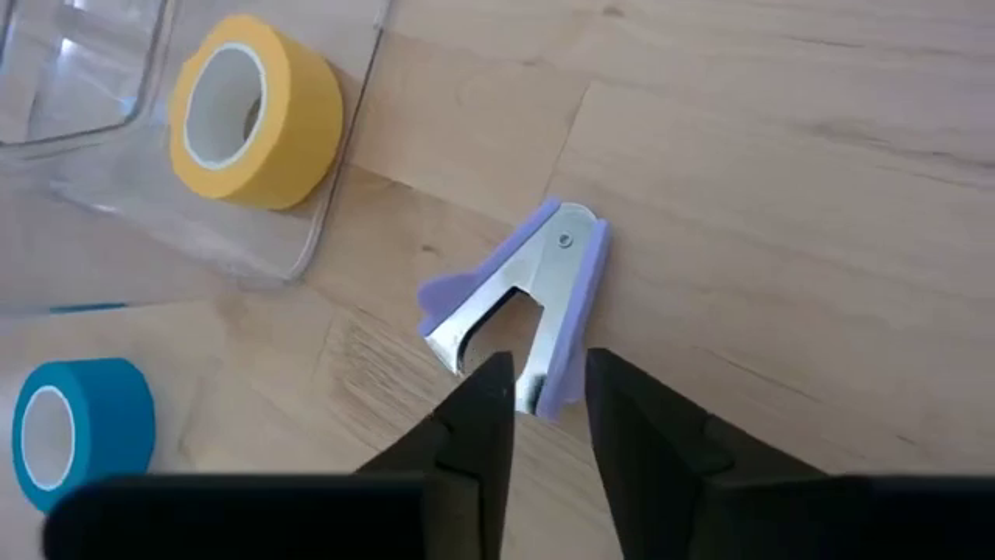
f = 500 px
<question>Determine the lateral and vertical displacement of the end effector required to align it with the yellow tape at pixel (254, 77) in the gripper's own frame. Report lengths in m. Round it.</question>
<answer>left by 0.10, then up by 0.06</answer>
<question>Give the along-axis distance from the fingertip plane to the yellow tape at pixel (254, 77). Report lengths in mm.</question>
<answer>95</answer>
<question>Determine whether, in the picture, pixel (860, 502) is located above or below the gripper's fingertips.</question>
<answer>below</answer>
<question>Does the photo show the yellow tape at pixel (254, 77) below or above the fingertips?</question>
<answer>above</answer>
